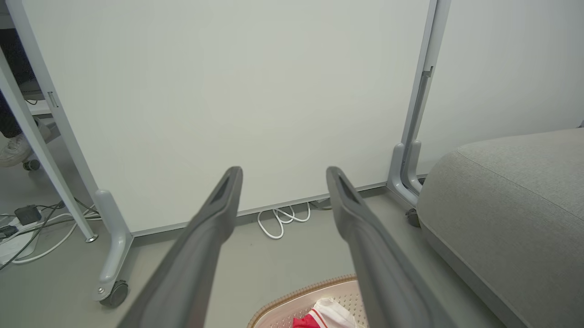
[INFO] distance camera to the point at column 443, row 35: 666 mm
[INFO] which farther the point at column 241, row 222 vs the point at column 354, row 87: the point at column 241, row 222
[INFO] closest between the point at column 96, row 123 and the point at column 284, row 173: the point at column 96, row 123
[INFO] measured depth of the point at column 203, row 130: 601 mm
